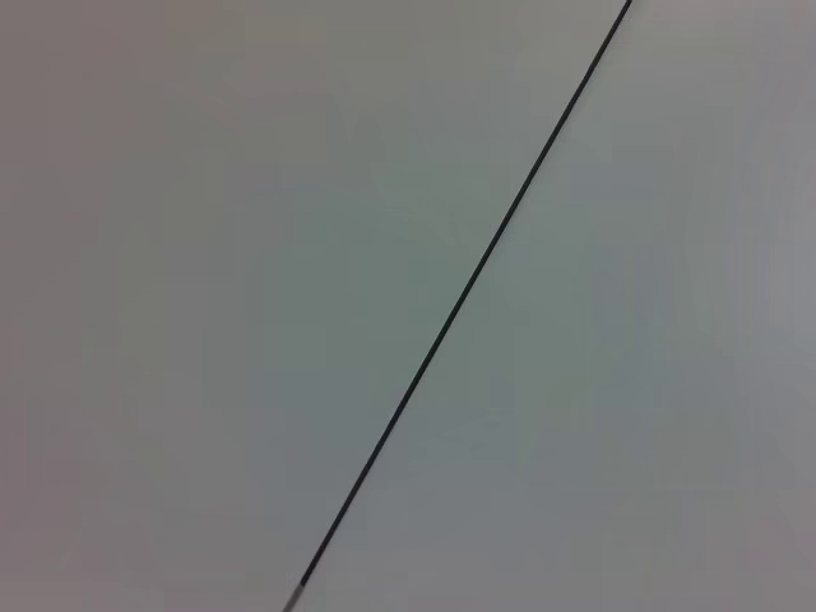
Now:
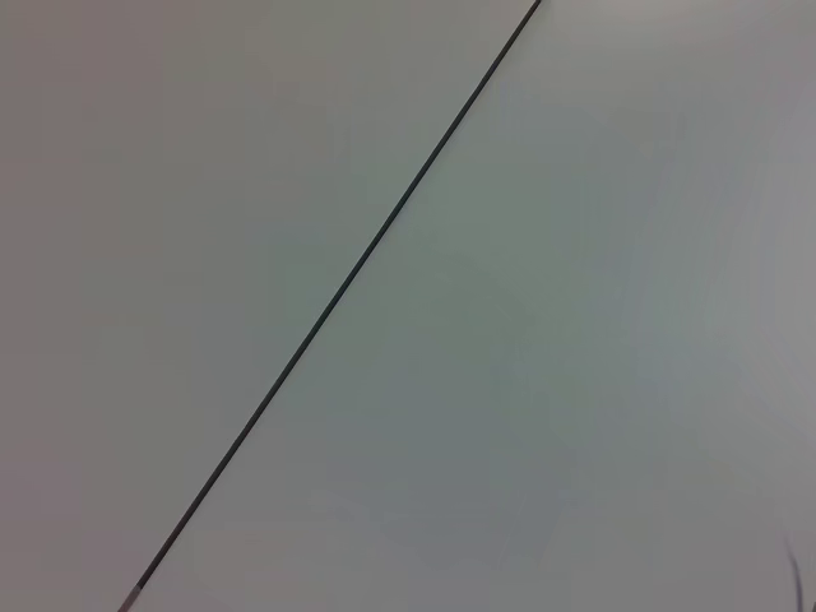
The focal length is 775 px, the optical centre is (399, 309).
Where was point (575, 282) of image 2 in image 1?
[701, 264]
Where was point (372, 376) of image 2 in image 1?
[502, 374]
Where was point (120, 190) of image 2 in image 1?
[253, 216]
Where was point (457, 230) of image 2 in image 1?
[574, 222]
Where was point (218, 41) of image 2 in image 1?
[329, 63]
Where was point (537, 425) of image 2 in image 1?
[673, 412]
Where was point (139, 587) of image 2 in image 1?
[302, 584]
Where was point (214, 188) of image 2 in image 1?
[337, 205]
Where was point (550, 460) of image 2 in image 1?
[689, 448]
